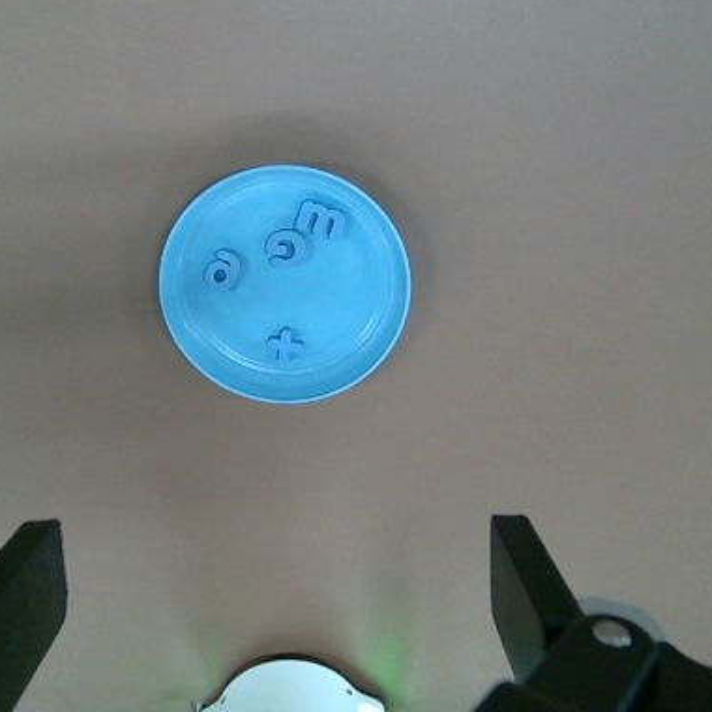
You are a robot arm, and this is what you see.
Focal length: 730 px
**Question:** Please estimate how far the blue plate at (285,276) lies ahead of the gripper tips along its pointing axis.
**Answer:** roughly 42.8 cm

